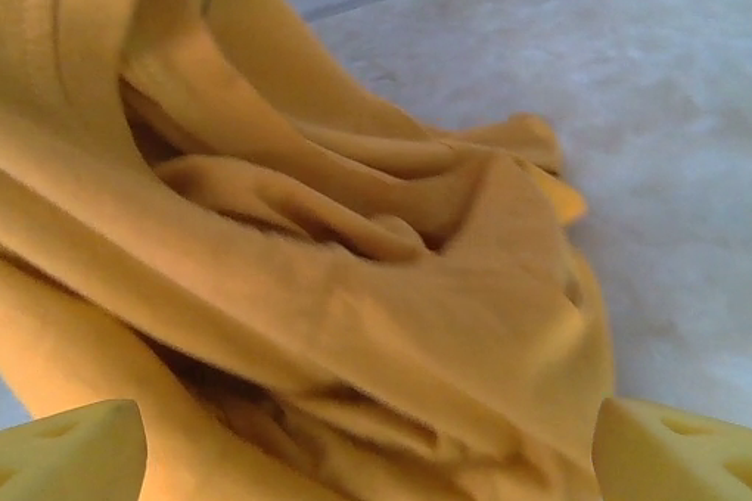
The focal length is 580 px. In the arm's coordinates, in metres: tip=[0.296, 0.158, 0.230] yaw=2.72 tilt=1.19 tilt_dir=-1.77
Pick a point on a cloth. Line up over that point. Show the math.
Cloth: at (161, 207)
Spot straight below the gripper: below the image
Offset right in the image ≈ -0.057 m
Offset up in the image ≈ 0.064 m
Image right, in the arm's axes = (cos(yaw), sin(yaw)) = (cos(2.72), sin(2.72)) = (-0.912, 0.409)
Image up, in the arm's axes = (-sin(yaw), cos(yaw)) = (-0.409, -0.912)
Move = offset right × image right + offset up × image up = -0.057 × (-0.912, 0.409) + 0.064 × (-0.409, -0.912) = (0.026, -0.082) m
Goal = tip + move = (0.296, 0.158) + (0.026, -0.082) = (0.322, 0.076) m
Distance to move = √(0.026² + (-0.082)²) = 0.086 m
Lined up to begin with (within 0.02 m)? 0.086 ≥ 0.02, so no
